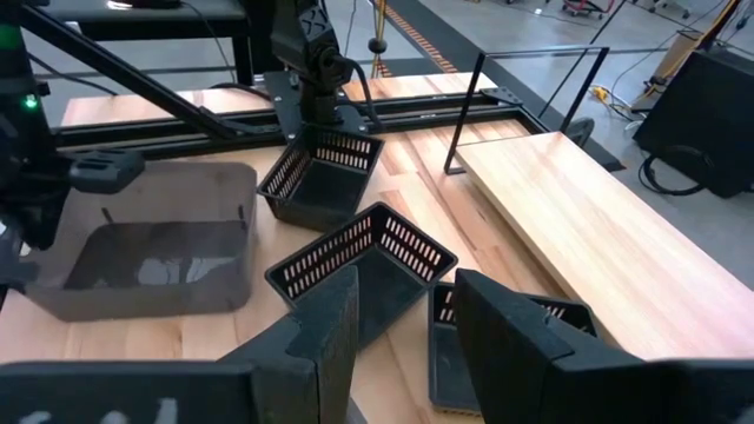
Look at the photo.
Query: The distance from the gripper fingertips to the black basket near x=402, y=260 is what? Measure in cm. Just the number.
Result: 33.3
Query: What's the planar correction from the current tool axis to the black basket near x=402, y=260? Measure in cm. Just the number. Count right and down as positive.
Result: 2.1, 14.9
